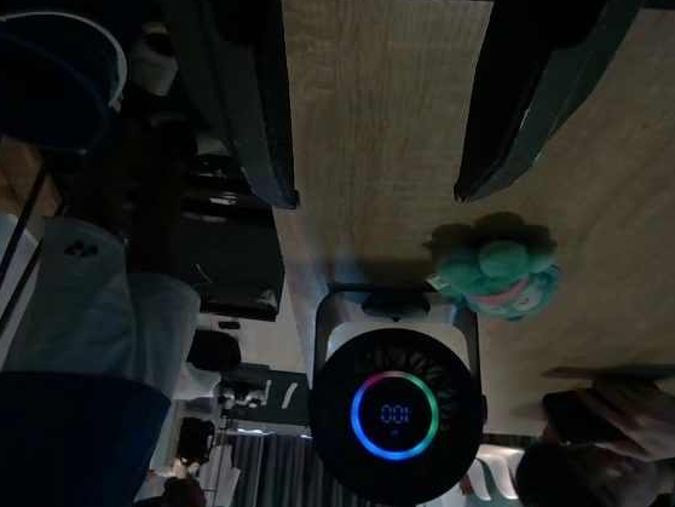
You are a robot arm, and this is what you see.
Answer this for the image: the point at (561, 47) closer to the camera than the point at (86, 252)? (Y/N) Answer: Y
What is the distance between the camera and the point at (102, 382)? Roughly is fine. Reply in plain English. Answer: That's 87 centimetres.
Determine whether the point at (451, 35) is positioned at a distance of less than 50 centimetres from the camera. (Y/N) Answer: Y
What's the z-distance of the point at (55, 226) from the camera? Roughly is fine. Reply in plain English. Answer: The depth is 95 centimetres.
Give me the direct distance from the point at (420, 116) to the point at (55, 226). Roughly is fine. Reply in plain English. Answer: Roughly 91 centimetres in a straight line.
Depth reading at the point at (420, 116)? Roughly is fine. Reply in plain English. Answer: 26 centimetres.
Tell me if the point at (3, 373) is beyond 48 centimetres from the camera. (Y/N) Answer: Y
